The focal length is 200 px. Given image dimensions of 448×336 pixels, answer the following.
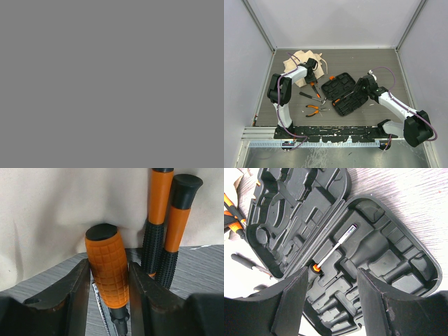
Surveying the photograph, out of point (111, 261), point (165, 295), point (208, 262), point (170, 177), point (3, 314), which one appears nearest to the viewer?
point (3, 314)

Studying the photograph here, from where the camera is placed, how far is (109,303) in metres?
0.152

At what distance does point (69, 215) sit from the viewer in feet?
0.384

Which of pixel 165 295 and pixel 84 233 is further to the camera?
pixel 84 233

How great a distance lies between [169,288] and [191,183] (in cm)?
9.6

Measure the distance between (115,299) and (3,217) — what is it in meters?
0.092

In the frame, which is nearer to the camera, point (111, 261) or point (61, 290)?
point (61, 290)

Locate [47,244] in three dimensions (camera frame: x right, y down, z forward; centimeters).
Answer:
(-4.1, -0.5, 12.3)

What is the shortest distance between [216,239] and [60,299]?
11.3cm

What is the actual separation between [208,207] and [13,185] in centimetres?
11.3

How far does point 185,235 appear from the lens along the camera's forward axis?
137 mm

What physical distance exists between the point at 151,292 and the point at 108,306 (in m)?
0.075

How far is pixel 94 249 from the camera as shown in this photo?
0.125 metres

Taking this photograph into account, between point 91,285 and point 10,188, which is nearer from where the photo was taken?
point 10,188

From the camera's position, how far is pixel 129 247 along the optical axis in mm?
148

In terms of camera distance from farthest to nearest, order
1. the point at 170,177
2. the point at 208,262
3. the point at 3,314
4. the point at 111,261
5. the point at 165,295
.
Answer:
the point at 208,262 > the point at 111,261 > the point at 170,177 > the point at 165,295 > the point at 3,314

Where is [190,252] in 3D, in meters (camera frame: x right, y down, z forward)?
(0.062, 0.000, 0.155)

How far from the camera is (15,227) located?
10.9cm

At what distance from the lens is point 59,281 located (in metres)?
0.101

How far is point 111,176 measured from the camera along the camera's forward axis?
10.6 centimetres

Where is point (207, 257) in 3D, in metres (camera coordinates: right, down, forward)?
(0.077, 0.004, 0.158)

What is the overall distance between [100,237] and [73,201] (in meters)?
0.027

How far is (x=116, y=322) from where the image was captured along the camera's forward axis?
16.5cm
